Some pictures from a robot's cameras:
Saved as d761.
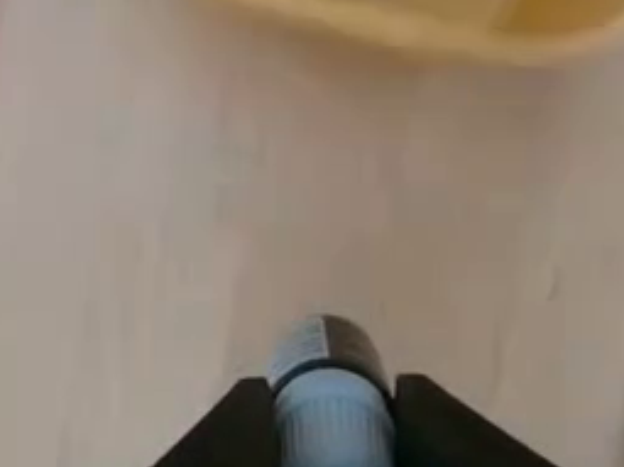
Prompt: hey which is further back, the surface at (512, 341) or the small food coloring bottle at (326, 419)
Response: the surface at (512, 341)

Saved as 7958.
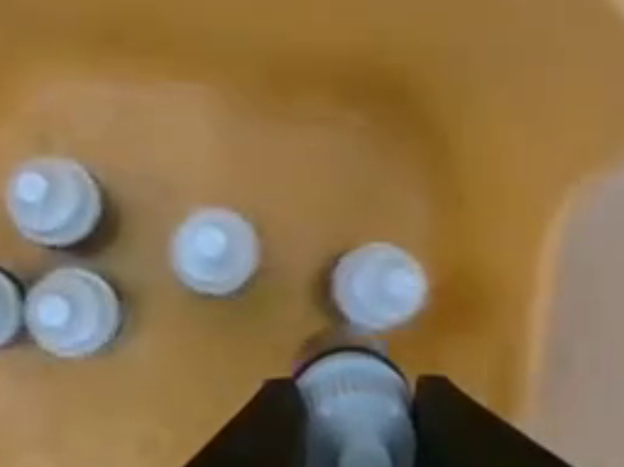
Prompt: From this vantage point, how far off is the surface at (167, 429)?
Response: roughly 18.4 cm

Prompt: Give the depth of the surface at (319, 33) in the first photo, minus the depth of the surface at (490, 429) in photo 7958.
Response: 18.0 cm

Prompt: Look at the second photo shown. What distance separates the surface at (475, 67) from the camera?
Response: roughly 15.8 cm

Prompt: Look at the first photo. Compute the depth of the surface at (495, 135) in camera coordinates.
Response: roughly 27.3 cm

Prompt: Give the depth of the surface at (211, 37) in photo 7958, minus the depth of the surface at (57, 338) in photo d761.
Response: -9.2 cm

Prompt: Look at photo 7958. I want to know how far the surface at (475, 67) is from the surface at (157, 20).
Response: roughly 6.5 cm

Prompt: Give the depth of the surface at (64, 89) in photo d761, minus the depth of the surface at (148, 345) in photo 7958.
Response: 7.4 cm

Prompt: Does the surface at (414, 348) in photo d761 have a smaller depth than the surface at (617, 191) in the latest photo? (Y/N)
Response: N

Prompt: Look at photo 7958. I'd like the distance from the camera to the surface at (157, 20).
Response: roughly 16.5 cm

